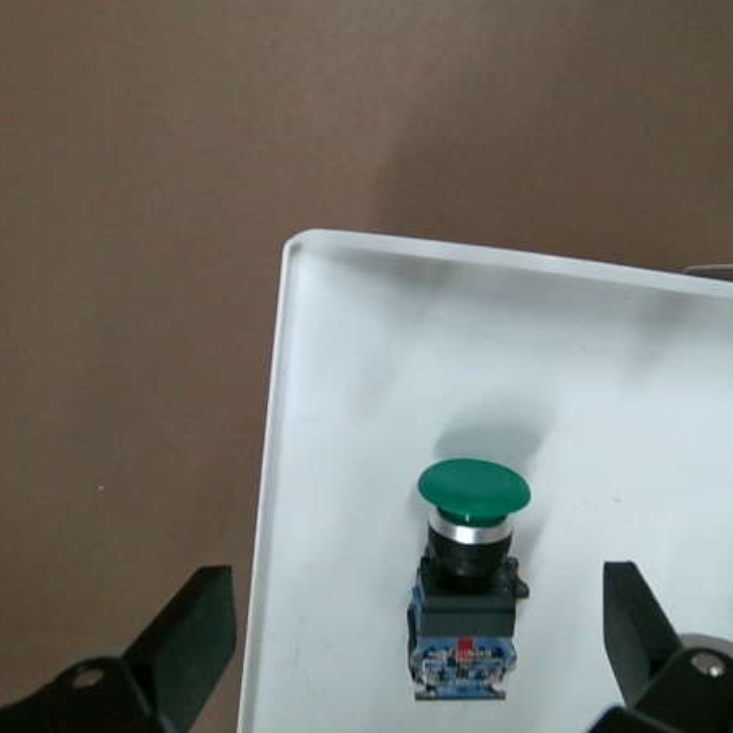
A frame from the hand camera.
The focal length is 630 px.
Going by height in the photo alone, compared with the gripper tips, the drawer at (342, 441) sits higher.
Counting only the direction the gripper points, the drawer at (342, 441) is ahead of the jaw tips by 62 mm.
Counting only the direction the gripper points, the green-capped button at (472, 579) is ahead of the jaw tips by 45 mm.
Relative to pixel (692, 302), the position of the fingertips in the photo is lower.
